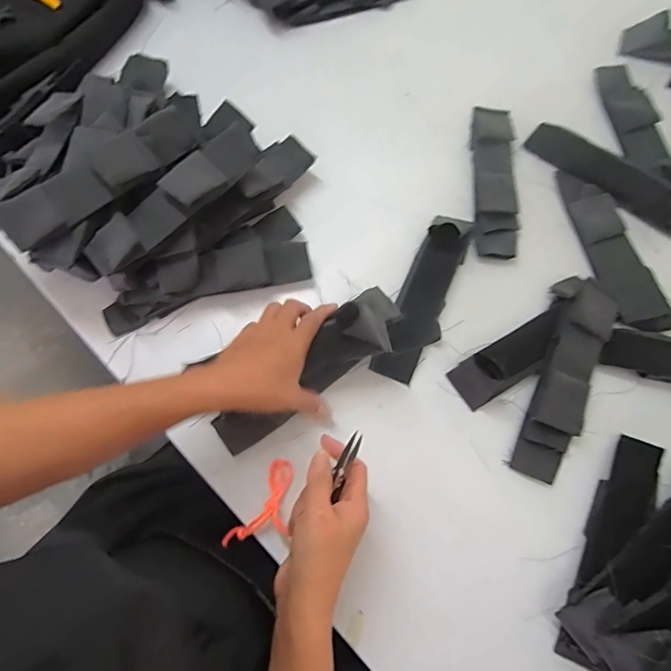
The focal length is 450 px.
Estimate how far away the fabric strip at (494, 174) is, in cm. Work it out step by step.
Opposite edges: (491, 108), (497, 258)
Actual size ≈ 17.1 cm
Size in pixels = √((497 - 491)² + (258 - 108)²) = 150 px
Depth = focal length × actual size / size in pixels = 450 × 17.1 / 150 = 51.3 cm
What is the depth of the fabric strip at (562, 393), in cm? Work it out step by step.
Opposite edges: (590, 278), (540, 481)
Actual size ≈ 20.0 cm
Size in pixels = √((590 - 540)² + (481 - 278)²) = 209 px
Depth = focal length × actual size / size in pixels = 450 × 20.0 / 209 = 43.1 cm
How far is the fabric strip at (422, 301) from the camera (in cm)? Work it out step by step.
Opposite edges: (460, 220), (394, 381)
Actual size ≈ 17.9 cm
Size in pixels = √((460 - 394)² + (381 - 220)²) = 174 px
Depth = focal length × actual size / size in pixels = 450 × 17.9 / 174 = 46.3 cm
